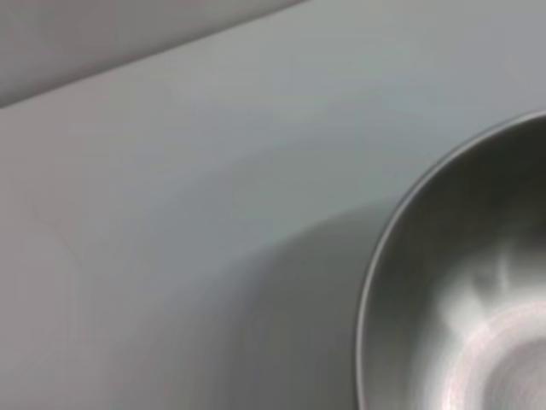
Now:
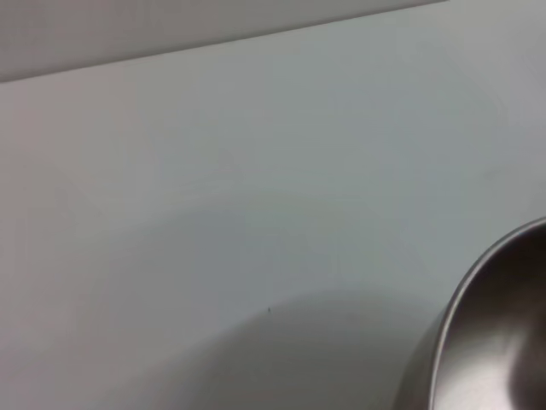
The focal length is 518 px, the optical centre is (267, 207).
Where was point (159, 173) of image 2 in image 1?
[424, 68]
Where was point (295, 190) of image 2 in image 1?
out of view
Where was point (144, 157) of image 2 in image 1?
[408, 55]
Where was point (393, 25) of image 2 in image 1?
out of view
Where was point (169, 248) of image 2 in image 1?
[444, 129]
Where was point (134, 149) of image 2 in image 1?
[397, 49]
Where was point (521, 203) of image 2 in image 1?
out of view
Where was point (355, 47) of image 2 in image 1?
out of view
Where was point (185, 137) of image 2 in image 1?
[443, 34]
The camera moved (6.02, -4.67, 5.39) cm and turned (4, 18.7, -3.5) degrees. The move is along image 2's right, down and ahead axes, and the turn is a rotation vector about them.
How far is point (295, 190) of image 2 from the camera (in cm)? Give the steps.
Same point in image 1: out of view, so can't triangulate
Depth by eye: about 35.0 cm
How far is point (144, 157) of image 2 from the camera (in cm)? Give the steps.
Same point in image 1: (408, 55)
Lens distortion: small
Corrected for the turn = (408, 55) rotated by (-4, -18.7, 3.5) degrees = (242, 102)
Shift in x = 242 - 144 = 98 px
Pixels from centre = 242 - 267 = -25 px
Depth = (focal length * move right - pixels from centre * move ahead) / shift = (518 * 6.02 - (-25) * 5.39) / 98 = (3118.36 - (-134.75)) / 98 = 3253.11 / 98 = 33.2 cm
